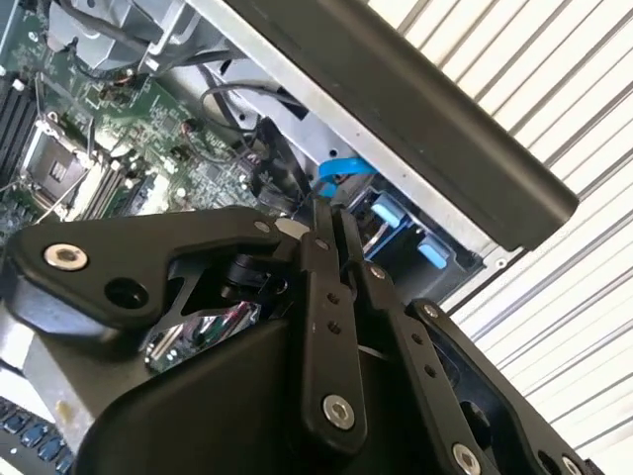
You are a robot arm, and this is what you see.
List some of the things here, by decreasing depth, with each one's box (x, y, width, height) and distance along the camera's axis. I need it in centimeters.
- green circuit board: [3, 12, 254, 200], 36.9 cm
- black cable: [70, 51, 50, 32], 36.1 cm
- black cable: [198, 65, 59, 83], 35.5 cm
- black cable: [199, 82, 106, 26], 25.7 cm
- black cable: [177, 50, 69, 16], 24.0 cm
- black cable: [58, 0, 91, 53], 22.6 cm
- blue plastic latch: [417, 236, 34, 34], 19.7 cm
- blue plastic latch: [371, 194, 35, 34], 19.6 cm

